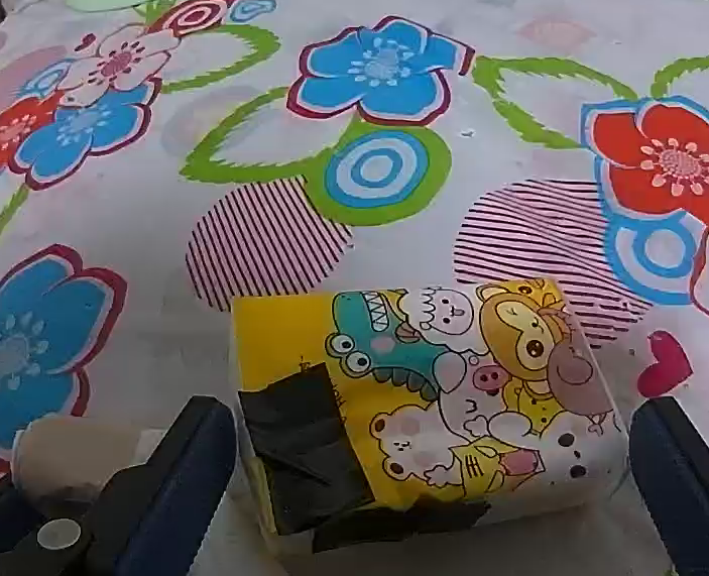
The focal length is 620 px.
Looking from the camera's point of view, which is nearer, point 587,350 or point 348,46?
point 587,350

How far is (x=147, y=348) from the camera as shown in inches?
6.83

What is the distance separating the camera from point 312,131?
223 mm

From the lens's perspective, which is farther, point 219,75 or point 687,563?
point 219,75

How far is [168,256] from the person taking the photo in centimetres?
19.6

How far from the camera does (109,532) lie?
8.0 cm

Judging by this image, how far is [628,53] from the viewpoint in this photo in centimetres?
22.5

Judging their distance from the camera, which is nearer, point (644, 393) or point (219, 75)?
point (644, 393)

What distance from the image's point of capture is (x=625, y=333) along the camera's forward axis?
0.485ft

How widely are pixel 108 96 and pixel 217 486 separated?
8.96 inches

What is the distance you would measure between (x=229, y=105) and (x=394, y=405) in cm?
17.3

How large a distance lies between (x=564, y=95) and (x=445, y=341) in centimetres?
13.6

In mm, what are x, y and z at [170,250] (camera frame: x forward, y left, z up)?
(197, 60, 11)

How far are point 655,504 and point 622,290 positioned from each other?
75 mm

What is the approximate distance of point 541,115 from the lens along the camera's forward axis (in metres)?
0.21

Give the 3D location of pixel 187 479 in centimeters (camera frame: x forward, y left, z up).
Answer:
(9.6, 2.8, -3.1)

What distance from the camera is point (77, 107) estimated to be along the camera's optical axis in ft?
0.89

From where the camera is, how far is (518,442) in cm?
11.0

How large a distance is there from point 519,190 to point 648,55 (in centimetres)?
10.1

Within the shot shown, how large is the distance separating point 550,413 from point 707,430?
4.8 cm

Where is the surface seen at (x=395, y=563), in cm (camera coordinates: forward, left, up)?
(12.5, -0.8, -6.0)

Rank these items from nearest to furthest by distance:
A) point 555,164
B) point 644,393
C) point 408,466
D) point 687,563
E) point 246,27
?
1. point 687,563
2. point 408,466
3. point 644,393
4. point 555,164
5. point 246,27

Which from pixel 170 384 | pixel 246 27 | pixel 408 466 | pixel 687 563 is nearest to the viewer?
pixel 687 563
